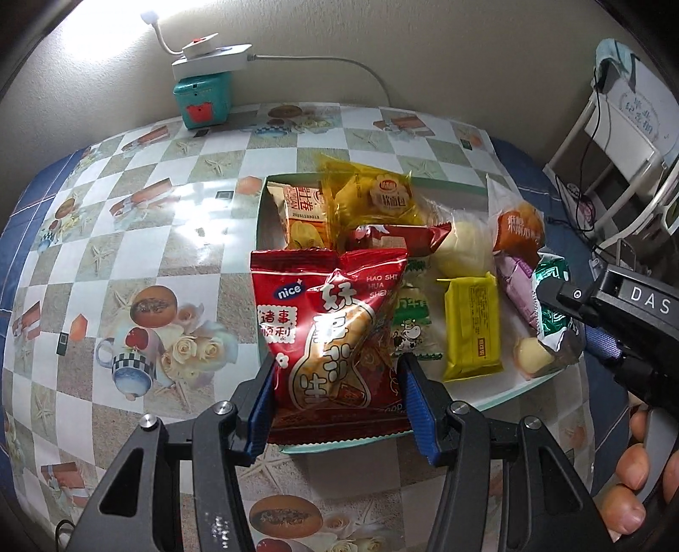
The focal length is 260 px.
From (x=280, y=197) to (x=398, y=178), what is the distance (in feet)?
0.344

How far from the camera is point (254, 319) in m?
0.200

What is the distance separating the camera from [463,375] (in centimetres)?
18.9

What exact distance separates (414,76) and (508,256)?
14.16 inches

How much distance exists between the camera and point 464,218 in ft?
0.716

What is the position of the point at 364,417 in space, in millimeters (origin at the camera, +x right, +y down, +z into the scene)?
(11, 53, 100)

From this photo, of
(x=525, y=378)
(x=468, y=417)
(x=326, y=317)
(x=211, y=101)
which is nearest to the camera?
(x=468, y=417)

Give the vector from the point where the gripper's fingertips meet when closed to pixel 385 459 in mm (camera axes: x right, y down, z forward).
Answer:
(36, 91, 34)

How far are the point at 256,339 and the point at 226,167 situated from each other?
0.217 meters

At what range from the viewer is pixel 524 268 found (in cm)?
20.4

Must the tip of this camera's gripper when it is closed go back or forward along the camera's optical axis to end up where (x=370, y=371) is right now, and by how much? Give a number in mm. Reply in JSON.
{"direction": "back", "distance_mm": 27}

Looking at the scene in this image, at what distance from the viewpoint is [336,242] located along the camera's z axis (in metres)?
0.197

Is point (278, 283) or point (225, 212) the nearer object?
point (278, 283)

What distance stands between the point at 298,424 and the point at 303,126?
1.249ft

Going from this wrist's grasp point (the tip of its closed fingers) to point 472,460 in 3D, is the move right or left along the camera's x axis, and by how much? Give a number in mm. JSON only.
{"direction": "right", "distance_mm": 36}

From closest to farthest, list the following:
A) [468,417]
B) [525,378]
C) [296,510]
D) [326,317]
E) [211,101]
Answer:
[468,417] < [326,317] < [296,510] < [525,378] < [211,101]

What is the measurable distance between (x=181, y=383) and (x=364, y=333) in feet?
0.518

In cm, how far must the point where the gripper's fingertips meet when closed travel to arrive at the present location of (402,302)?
7.7

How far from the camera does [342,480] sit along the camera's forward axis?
0.154 meters

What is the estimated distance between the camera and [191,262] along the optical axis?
21.3 cm

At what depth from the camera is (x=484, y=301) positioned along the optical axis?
194 millimetres

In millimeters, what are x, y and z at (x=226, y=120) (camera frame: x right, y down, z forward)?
(-178, -275, 324)

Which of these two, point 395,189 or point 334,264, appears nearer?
point 334,264

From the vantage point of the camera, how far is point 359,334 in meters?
0.100

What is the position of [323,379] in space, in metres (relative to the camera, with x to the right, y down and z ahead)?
(-0.005, 0.032, 0.092)

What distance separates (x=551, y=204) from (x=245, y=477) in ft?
2.001

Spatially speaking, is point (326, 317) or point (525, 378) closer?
point (326, 317)
